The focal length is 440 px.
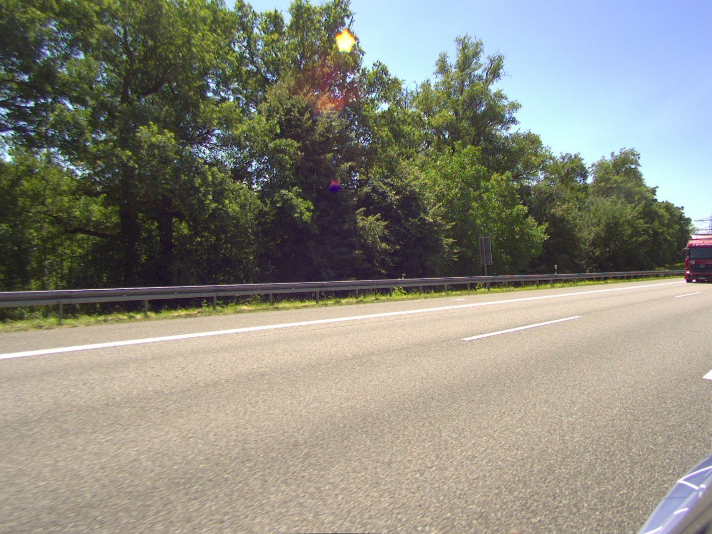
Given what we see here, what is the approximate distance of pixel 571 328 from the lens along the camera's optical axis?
33.1ft

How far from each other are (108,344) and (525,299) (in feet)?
49.4

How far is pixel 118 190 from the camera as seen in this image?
19.3 metres

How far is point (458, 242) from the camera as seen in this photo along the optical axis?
3526 centimetres

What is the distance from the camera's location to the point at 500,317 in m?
11.8

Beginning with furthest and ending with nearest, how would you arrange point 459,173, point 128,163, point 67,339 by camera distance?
1. point 459,173
2. point 128,163
3. point 67,339

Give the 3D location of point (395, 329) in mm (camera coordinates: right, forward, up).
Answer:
(845, 9652, -1299)

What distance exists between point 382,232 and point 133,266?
13.5m

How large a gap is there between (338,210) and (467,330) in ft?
54.6

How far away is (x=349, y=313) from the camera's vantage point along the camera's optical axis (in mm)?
12545

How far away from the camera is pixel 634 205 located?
187ft

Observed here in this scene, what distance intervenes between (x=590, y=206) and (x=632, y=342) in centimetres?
5481

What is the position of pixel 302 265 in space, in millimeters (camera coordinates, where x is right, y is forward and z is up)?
(-2986, 24407, 67)

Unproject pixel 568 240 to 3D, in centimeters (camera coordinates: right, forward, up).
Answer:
(2156, 4587, 262)

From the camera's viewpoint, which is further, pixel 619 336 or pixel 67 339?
pixel 619 336

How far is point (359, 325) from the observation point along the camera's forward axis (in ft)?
33.3

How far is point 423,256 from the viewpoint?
27242 millimetres

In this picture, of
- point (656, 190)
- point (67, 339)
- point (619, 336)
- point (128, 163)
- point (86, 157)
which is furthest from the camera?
point (656, 190)

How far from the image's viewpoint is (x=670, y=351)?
758cm

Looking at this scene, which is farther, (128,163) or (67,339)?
(128,163)

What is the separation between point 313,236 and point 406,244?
698 centimetres

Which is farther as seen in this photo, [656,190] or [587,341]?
[656,190]

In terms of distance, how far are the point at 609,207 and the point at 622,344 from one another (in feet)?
155
